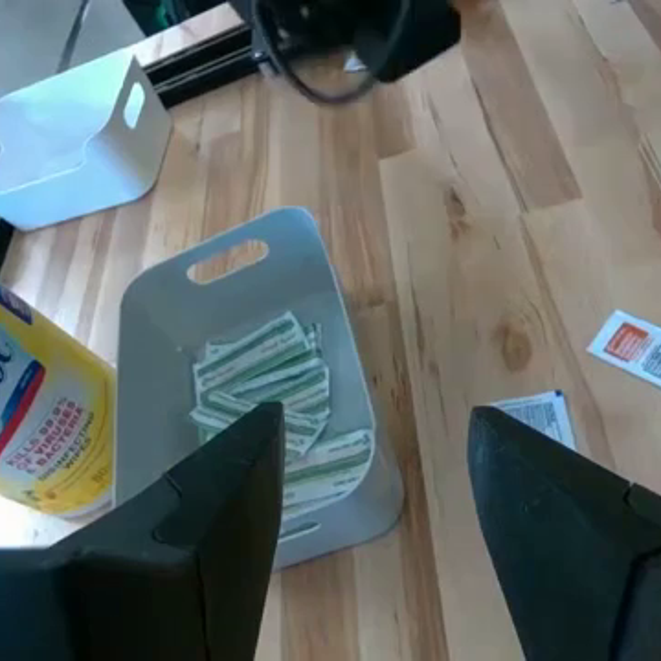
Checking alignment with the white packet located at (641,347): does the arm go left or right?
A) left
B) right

B

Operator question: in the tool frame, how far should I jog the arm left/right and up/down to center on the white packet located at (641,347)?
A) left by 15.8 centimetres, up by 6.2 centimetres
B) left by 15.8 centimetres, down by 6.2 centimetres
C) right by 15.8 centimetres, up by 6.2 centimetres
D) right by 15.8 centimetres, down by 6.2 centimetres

D

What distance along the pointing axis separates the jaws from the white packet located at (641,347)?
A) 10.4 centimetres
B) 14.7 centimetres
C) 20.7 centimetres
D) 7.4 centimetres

C

